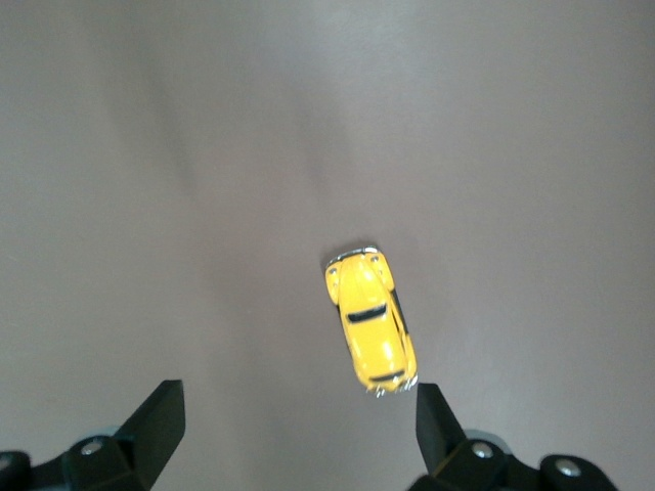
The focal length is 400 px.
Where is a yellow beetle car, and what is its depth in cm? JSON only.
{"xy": [358, 275], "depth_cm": 26.7}
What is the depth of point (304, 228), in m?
0.295
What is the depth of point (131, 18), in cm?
27.4
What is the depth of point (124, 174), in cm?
29.3
